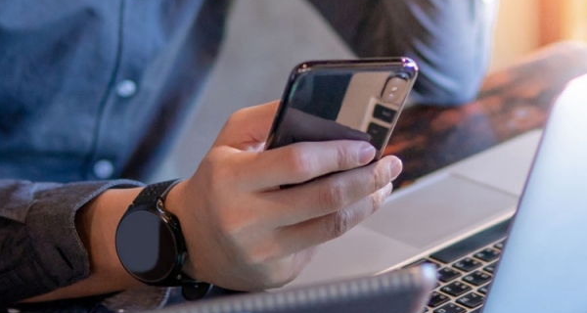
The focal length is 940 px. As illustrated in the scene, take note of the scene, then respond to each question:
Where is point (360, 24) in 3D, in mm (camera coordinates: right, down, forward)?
(100, -196, 1404)

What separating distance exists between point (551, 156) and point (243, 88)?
195cm

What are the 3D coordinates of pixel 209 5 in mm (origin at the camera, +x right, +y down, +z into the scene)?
(-126, -228, 1423)

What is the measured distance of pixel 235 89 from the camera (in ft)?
8.12

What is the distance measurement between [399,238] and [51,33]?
52cm

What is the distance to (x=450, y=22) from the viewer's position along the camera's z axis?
4.24 ft

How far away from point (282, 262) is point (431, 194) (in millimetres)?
338

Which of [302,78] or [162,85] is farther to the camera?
[162,85]

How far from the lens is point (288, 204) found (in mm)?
649

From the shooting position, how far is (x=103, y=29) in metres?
1.18

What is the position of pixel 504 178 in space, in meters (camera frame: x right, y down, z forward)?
(0.23, 0.02, 1.01)

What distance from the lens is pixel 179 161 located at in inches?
95.2

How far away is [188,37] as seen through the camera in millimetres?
1406

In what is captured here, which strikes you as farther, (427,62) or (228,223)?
(427,62)

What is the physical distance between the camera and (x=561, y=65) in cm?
135

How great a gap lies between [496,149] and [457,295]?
0.38 m

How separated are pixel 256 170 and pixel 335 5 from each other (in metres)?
0.82

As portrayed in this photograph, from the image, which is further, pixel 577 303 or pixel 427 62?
pixel 427 62

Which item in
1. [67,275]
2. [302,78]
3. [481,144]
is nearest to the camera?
[302,78]

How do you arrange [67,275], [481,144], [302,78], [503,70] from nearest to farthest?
[302,78] → [67,275] → [481,144] → [503,70]

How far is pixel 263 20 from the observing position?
97.3 inches

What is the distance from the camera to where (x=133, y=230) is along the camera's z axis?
2.44ft

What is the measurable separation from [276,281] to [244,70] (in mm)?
1792
